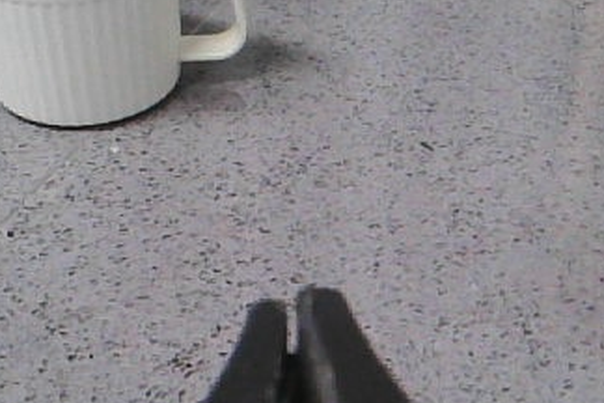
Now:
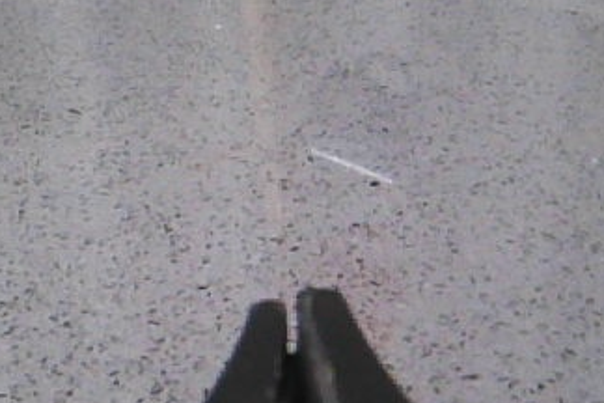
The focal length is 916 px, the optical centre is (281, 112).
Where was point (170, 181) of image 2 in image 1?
[528, 264]
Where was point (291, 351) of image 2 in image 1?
on the gripper
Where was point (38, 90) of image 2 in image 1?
[390, 109]
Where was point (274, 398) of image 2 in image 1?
on the gripper
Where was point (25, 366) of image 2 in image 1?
out of view
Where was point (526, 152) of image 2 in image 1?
out of view
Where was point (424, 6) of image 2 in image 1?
out of view
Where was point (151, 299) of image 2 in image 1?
out of view
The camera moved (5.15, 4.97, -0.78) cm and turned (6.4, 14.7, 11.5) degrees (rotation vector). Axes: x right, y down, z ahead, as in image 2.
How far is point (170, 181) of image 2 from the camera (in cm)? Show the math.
Match in image 1: (528, 264)
Lens distortion: small
Corrected for the turn = (528, 264) rotated by (-6.4, -14.7, -11.5) degrees = (326, 335)
Parallax in x = 326 - 170 = 156 px
Pixels from centre = 326 - 281 = 45 px
Depth = (focal length · move right - pixels from centre · move ahead) / parallax = (916 · 5.15 - 45 · (-0.78)) / 156 = (4717.4 - (-35.1)) / 156 = 4752.5 / 156 = 30.5 cm
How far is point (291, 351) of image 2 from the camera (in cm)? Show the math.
Match in image 1: it moves with the camera, so can't triangulate
Depth ≈ 10.1 cm
